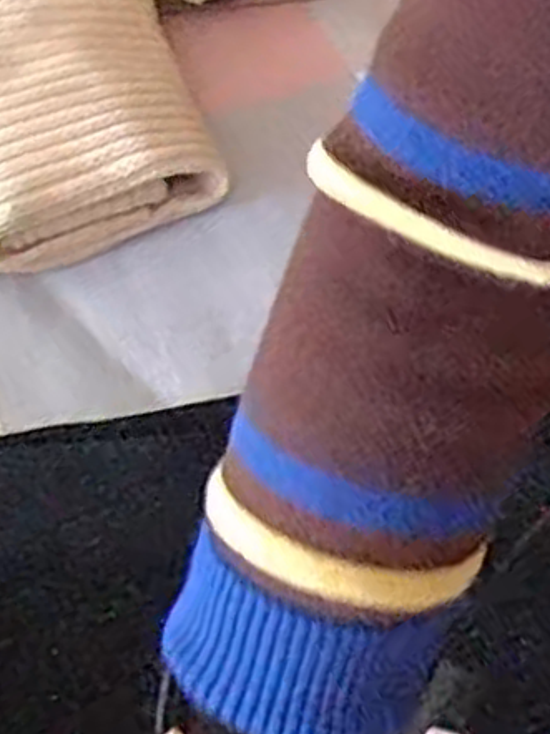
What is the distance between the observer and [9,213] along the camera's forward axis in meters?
0.607

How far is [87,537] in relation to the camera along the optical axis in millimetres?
539

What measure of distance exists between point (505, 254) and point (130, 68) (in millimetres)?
459

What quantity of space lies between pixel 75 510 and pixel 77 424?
0.056 m

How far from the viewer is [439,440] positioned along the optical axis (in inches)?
11.87

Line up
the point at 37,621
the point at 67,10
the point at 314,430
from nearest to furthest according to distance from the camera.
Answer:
1. the point at 314,430
2. the point at 37,621
3. the point at 67,10

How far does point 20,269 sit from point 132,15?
0.688 ft

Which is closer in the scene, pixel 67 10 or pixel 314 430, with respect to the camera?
pixel 314 430

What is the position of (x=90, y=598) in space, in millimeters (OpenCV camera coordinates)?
(-89, 110, 523)

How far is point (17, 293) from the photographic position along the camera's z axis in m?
0.637

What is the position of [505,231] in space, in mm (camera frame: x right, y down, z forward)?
(60, -36, 277)

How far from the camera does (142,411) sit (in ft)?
1.929

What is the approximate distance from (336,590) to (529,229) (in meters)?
0.114

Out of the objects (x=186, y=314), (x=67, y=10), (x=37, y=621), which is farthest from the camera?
(x=67, y=10)

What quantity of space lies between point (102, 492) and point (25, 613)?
0.226 ft

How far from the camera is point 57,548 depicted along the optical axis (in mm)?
537

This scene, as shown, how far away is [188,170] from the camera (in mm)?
637

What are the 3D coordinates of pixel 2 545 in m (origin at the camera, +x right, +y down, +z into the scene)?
(-0.137, 0.088, 0.537)

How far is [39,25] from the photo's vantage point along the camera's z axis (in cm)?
68.7

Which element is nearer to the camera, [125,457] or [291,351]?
[291,351]

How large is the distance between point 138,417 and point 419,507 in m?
0.299

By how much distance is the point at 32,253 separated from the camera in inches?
24.87

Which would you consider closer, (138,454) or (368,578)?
(368,578)
